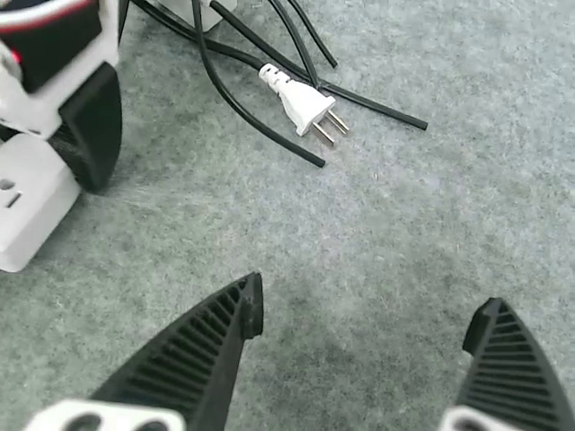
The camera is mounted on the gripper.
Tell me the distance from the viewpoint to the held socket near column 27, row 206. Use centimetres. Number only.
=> 13.9
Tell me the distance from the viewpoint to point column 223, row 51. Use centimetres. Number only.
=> 21.5
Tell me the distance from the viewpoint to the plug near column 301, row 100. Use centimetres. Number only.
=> 19.9
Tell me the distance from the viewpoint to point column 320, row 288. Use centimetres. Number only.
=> 17.4
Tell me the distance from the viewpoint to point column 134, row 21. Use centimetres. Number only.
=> 21.6
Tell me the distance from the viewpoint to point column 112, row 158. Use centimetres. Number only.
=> 15.5
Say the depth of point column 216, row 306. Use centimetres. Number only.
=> 10.6
